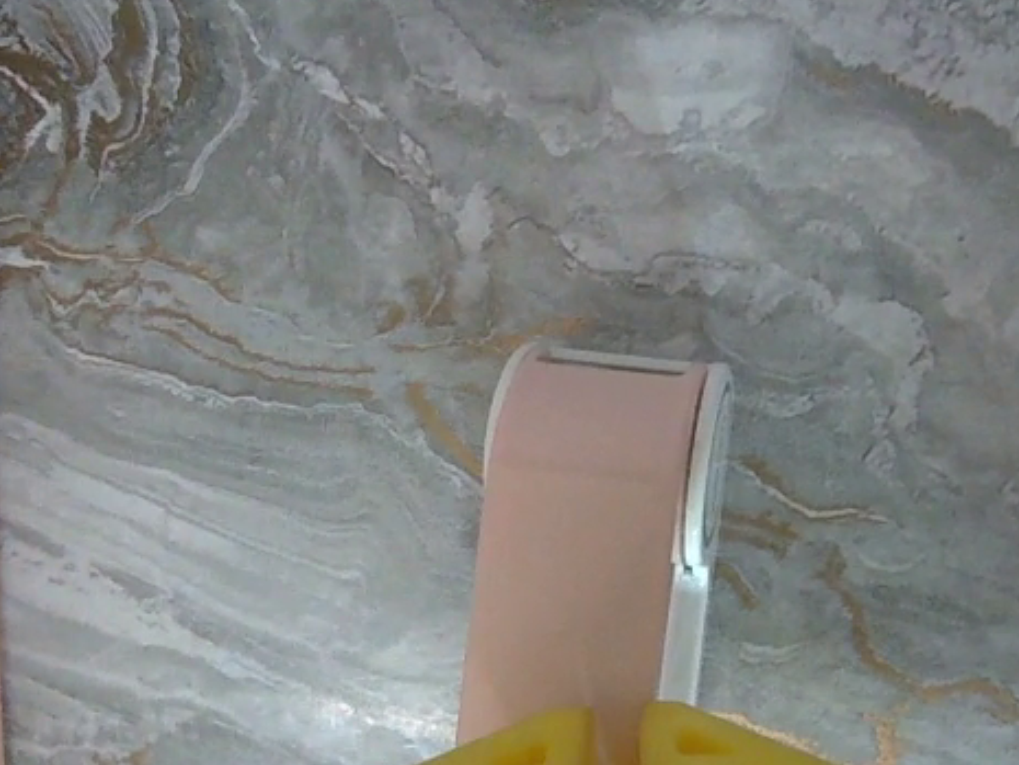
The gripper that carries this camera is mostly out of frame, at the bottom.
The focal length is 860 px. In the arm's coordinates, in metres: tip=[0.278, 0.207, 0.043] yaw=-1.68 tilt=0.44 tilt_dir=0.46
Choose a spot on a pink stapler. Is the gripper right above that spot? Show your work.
Pink stapler: pixel (590, 557)
Going straight down, the gripper lands at: (667, 645)
Gap right in the image ≈ -0.002 m
Gap up in the image ≈ 0.020 m
Image right, in the arm's axes = (cos(yaw), sin(yaw)) = (cos(-1.68), sin(-1.68)) = (-0.109, -0.994)
Image up, in the arm's axes = (-sin(yaw), cos(yaw)) = (0.994, -0.109)
Move = gap right × image right + gap up × image up = -0.002 × (-0.109, -0.994) + 0.020 × (0.994, -0.109) = (0.020, 0.000) m
Target = tip + move = (0.278, 0.207) + (0.020, 0.000) = (0.298, 0.207) m
Length of the move = √(0.020² + 0.000²) = 0.02000 m
Lined up (within 0.02 m)? 0.02000 ≥ 0.02, so no
